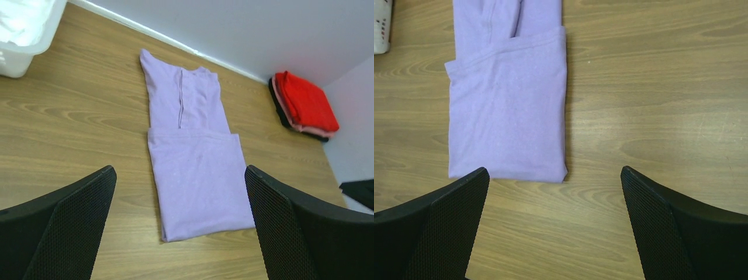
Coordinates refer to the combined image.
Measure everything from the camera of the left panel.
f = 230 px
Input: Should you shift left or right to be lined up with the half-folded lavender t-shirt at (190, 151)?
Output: Looks like right.
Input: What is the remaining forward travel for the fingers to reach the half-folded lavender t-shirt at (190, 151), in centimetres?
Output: Approx. 21.8 centimeters.
